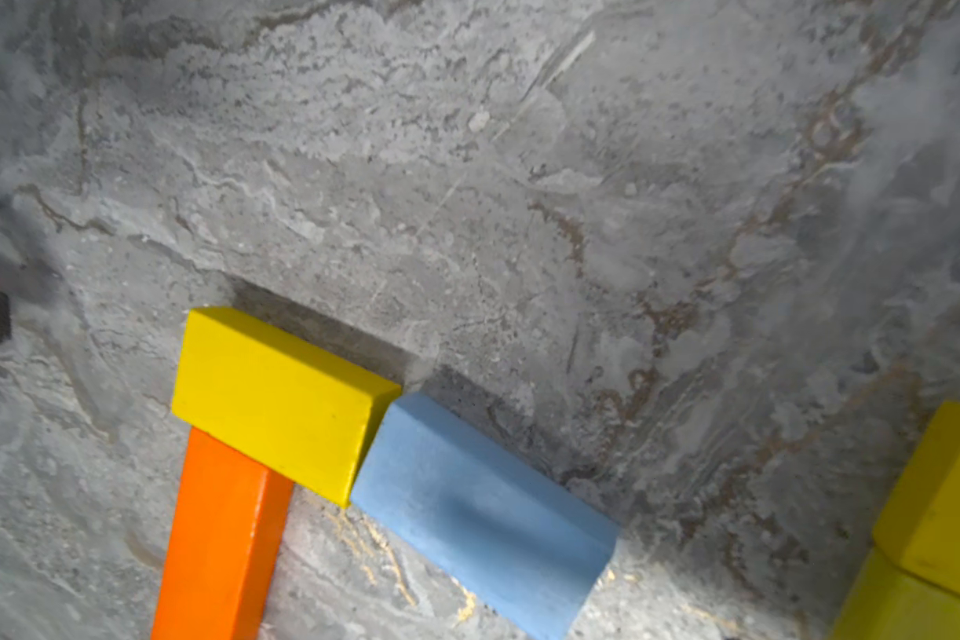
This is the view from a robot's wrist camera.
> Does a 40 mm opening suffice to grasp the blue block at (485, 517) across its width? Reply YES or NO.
YES.
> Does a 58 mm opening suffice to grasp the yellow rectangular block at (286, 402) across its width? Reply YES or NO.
YES.
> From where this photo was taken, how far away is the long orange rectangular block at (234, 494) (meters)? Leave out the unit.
0.146
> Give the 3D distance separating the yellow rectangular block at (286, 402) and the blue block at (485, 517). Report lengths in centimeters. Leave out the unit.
5.8
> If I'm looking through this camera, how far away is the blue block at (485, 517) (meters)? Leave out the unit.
0.121
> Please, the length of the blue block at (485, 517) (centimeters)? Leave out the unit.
5.9
